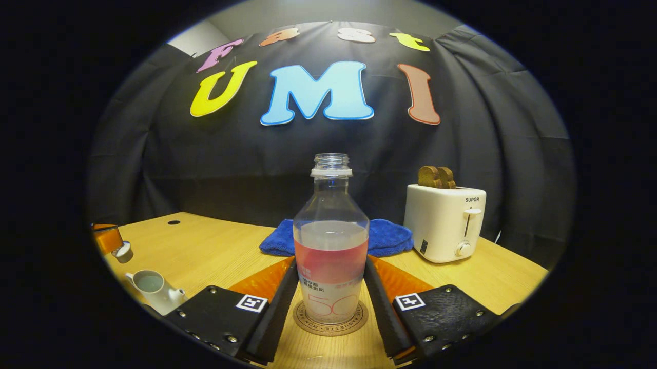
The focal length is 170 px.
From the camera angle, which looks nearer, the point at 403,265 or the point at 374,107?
the point at 403,265

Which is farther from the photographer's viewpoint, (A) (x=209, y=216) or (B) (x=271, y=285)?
(A) (x=209, y=216)

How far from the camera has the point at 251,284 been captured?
0.274ft

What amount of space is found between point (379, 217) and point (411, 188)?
0.147m

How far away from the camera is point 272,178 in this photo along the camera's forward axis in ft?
1.478

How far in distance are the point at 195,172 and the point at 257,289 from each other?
63.6 centimetres

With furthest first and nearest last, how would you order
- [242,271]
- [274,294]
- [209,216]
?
[209,216] > [242,271] > [274,294]

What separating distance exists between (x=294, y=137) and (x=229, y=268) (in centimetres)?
39.7

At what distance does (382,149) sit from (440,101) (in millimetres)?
333

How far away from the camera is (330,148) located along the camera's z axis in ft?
1.416

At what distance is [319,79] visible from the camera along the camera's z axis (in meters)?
0.410

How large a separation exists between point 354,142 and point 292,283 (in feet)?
1.330

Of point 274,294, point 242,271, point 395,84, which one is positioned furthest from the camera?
point 395,84

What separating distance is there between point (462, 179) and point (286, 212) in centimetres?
58.6

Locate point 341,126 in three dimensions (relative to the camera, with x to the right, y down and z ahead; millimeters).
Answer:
(32, -195, 424)

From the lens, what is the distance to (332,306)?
101 millimetres

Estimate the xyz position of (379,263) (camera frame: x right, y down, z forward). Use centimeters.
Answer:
(4.0, 7.0, 11.7)

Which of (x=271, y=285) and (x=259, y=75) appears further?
(x=259, y=75)

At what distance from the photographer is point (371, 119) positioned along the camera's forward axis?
16.45 inches

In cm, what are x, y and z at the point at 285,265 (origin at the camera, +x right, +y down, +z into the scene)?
(-3.7, 7.2, 11.9)

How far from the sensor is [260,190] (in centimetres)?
46.0

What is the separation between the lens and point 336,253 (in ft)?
0.300

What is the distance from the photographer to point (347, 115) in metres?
0.419
